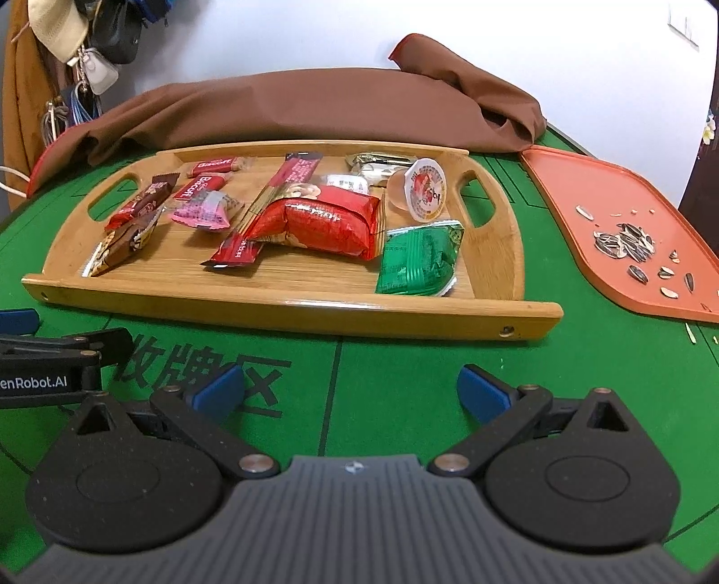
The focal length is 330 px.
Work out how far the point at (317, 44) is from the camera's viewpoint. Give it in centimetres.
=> Close to 75.1 centimetres.
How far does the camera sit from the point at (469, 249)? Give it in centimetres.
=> 21.6 centimetres, roughly.
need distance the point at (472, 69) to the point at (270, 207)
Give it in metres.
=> Close to 0.517 metres.
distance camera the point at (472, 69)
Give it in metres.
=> Maybe 0.485 metres.
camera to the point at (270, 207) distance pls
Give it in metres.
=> Somewhere near 0.199 metres.
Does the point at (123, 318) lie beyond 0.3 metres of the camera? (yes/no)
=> no
